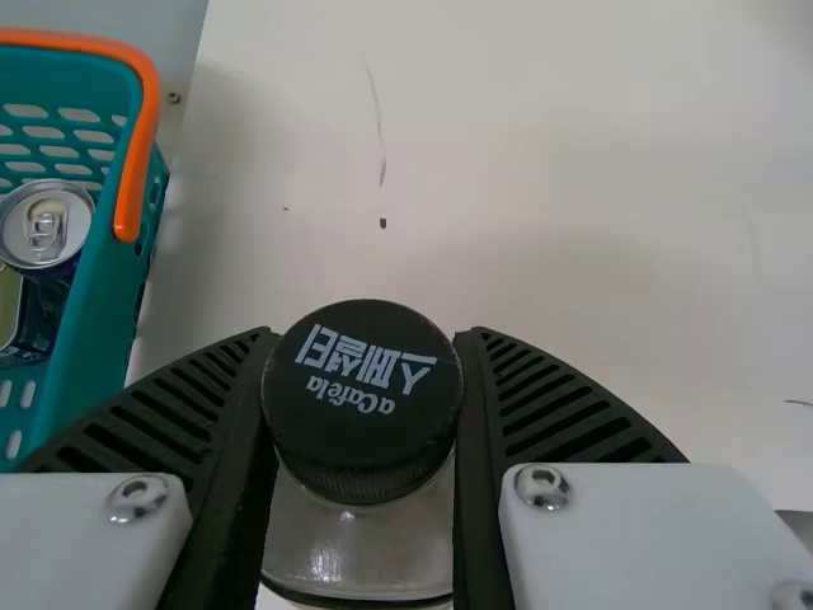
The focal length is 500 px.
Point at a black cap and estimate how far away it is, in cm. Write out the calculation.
Location: (362, 381)
Edge pixels: (362, 300), (362, 503)
Size in pixels = 503 - 300 = 203 px
Actual size ≈ 4.1 cm
Depth = focal length × actual size / size in pixels = 500 × 4.1 / 203 = 10.1 cm
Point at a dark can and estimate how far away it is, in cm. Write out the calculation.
Location: (46, 215)
Edge pixels: (24, 275), (57, 179)
Size in pixels = √((57 - 24)² + (275 - 179)²) = 102 px
Actual size ≈ 5.7 cm
Depth = focal length × actual size / size in pixels = 500 × 5.7 / 102 = 27.9 cm
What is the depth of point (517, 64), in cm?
34.4
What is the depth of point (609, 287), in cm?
29.1
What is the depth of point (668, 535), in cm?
6.0
